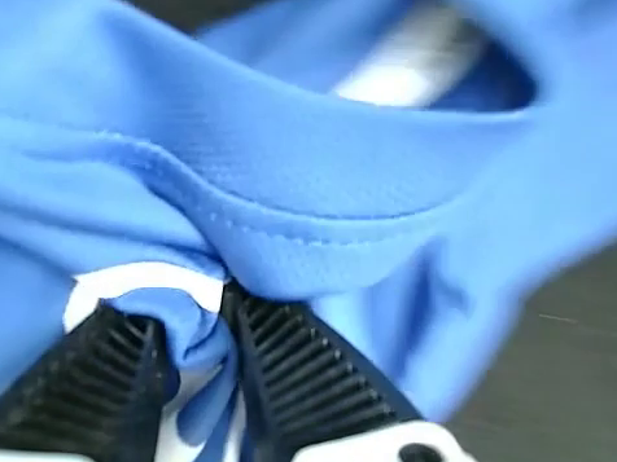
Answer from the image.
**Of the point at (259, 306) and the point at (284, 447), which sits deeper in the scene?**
the point at (259, 306)

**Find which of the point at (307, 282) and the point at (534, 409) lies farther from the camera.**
the point at (534, 409)

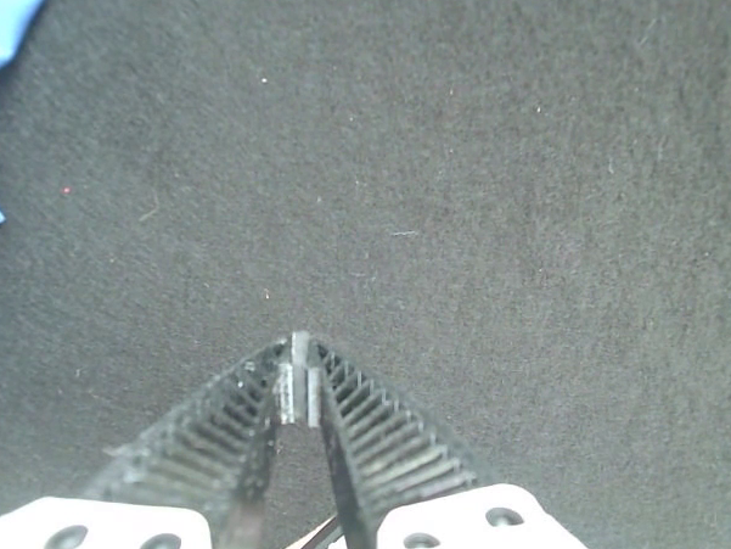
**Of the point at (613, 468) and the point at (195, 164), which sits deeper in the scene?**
the point at (613, 468)

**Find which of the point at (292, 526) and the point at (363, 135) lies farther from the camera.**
the point at (292, 526)

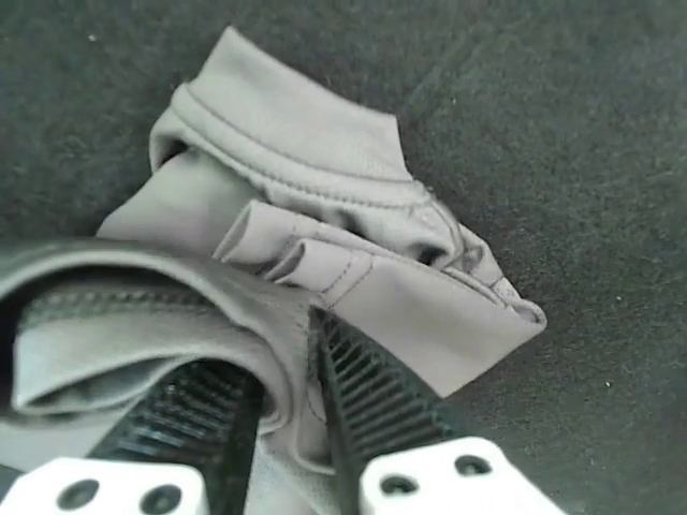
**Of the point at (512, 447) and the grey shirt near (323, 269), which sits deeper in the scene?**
the point at (512, 447)

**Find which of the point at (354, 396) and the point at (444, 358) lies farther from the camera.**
the point at (444, 358)

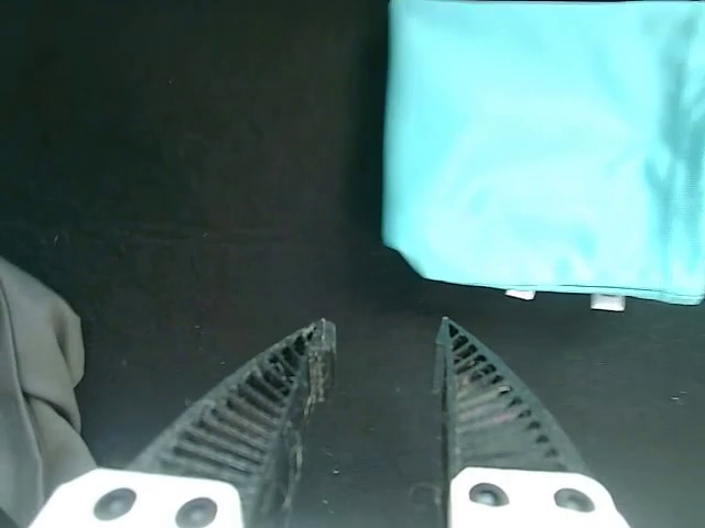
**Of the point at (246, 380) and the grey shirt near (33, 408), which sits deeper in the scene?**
the grey shirt near (33, 408)

